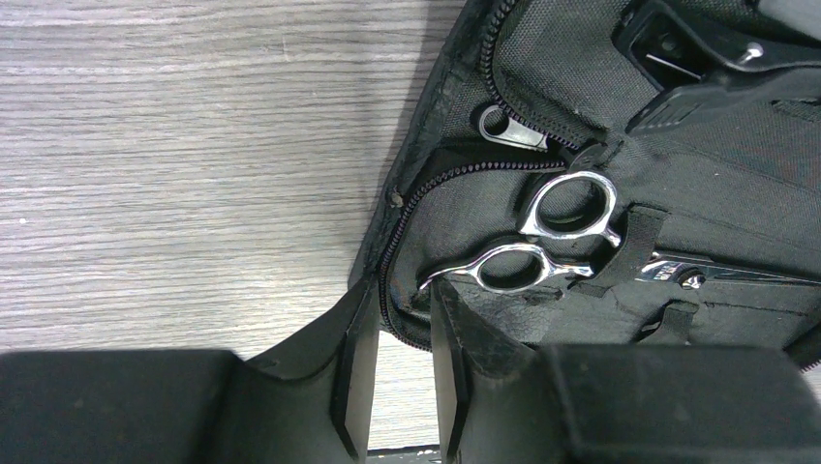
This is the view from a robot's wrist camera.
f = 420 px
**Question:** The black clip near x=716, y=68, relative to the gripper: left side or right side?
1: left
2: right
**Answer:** 2: right

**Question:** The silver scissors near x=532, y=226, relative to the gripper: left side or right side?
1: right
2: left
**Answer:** 1: right

